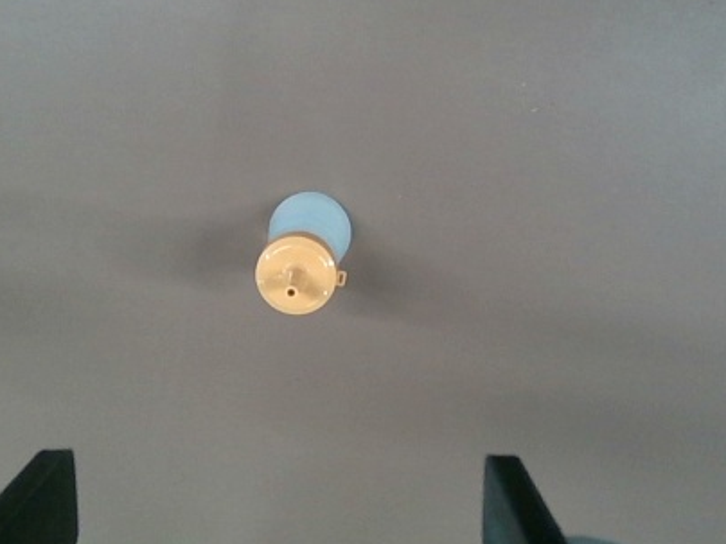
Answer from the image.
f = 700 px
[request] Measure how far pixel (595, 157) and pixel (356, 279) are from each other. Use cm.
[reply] 23.0 cm.
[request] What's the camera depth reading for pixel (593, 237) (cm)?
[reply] 61.3 cm.
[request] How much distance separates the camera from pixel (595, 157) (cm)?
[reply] 59.6 cm.
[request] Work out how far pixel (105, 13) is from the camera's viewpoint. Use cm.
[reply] 55.9 cm.
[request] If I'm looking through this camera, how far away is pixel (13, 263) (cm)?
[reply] 61.1 cm.
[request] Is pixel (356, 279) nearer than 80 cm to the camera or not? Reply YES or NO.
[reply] YES.
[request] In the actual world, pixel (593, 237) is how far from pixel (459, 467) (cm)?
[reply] 24.4 cm.
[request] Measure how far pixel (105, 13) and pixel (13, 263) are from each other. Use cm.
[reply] 23.7 cm.
